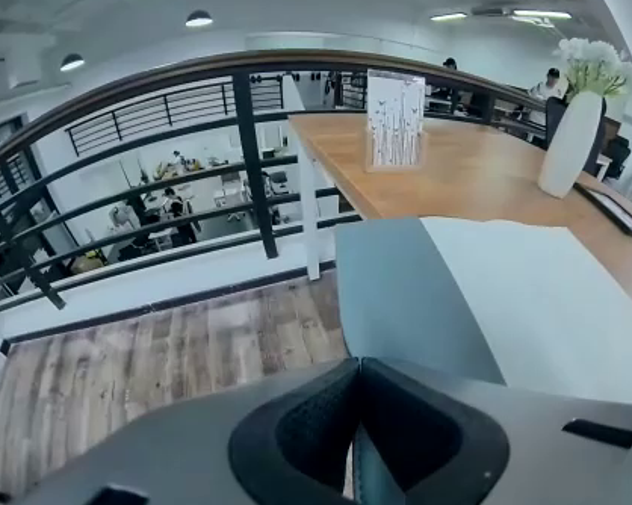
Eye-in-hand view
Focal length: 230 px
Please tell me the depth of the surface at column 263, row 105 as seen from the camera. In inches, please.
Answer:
202.7
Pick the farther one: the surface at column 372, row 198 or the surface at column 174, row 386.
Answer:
surface at column 174, row 386
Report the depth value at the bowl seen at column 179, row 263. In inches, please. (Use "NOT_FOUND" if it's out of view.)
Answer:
NOT_FOUND
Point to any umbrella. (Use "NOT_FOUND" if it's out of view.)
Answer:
NOT_FOUND
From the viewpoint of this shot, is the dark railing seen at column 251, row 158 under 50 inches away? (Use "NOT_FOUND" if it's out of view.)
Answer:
yes
